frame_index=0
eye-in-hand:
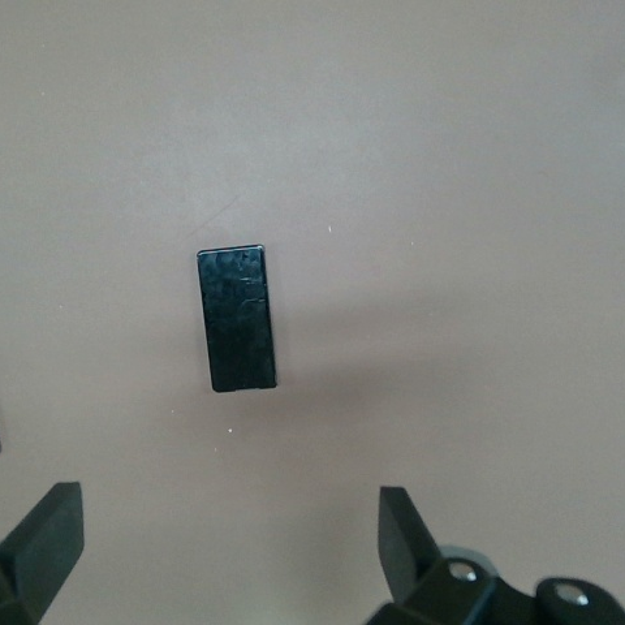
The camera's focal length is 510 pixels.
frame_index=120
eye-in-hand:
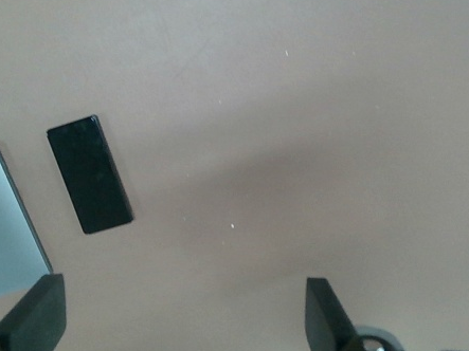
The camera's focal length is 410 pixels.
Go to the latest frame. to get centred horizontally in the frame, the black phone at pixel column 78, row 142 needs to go right.
